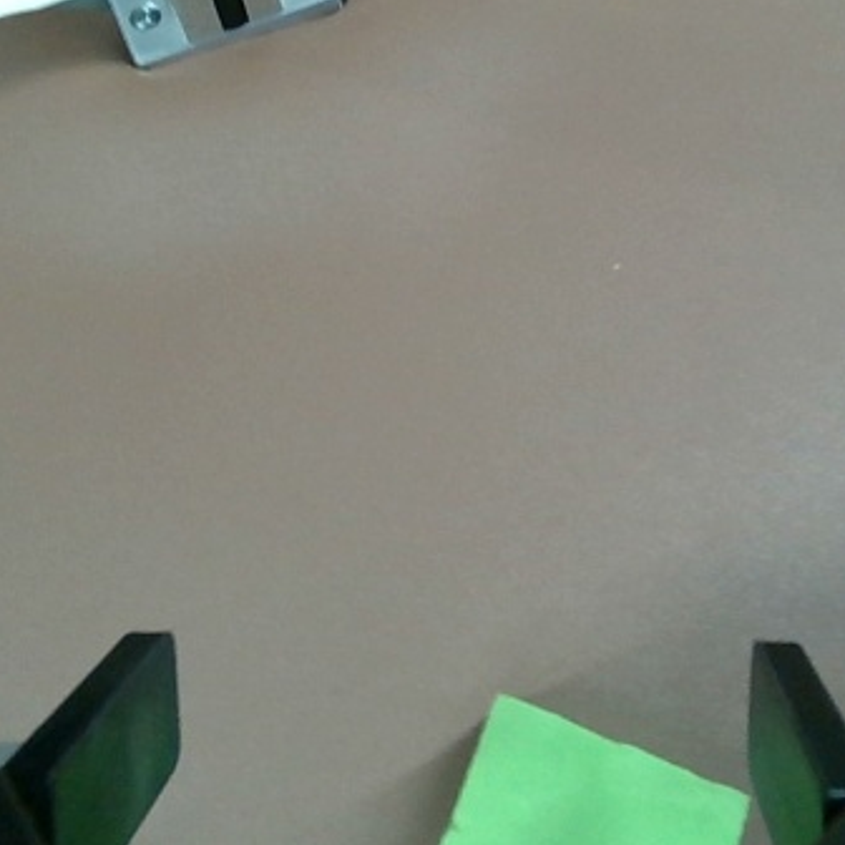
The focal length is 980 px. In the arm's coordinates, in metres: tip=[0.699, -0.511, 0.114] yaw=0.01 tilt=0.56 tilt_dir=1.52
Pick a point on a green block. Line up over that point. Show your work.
Green block: pixel (572, 821)
Where the gripper would land: (472, 721)
Gap right in the image ≈ 0.022 m
Gap up in the image ≈ -0.019 m
Image right, in the arm's axes = (cos(yaw), sin(yaw)) = (cos(0.01), sin(0.01)) = (1.000, 0.010)
Image up, in the arm's axes = (-sin(yaw), cos(yaw)) = (-0.010, 1.000)
Move = gap right · image right + gap up · image up = 0.022 · (1.000, 0.010) + (-0.019) · (-0.010, 1.000) = (0.022, -0.019) m
Goal = tip + move = (0.699, -0.511) + (0.022, -0.019) = (0.721, -0.530) m
Length of the move = √(0.022² + (-0.019)²) = 0.029 m
Already lined up (within 0.02 m)? 0.029 ≥ 0.02, so no
